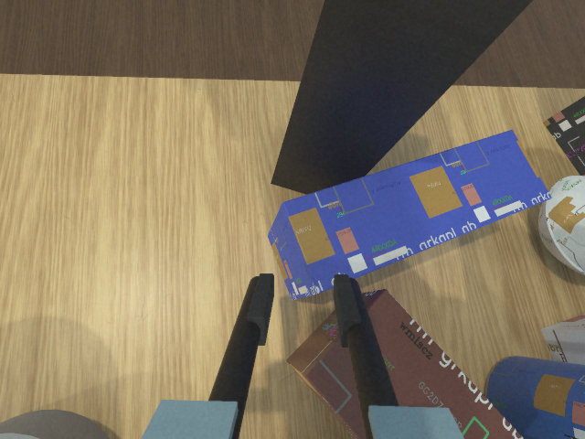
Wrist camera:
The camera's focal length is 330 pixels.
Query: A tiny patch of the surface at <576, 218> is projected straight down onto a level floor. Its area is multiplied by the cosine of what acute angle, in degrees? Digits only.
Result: 42
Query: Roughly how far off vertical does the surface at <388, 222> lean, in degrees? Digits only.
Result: 90
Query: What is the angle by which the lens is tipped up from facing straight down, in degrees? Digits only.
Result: 19
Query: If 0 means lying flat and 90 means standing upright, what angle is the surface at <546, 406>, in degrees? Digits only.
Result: 90
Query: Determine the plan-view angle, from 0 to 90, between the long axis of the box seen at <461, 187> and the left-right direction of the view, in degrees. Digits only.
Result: 22
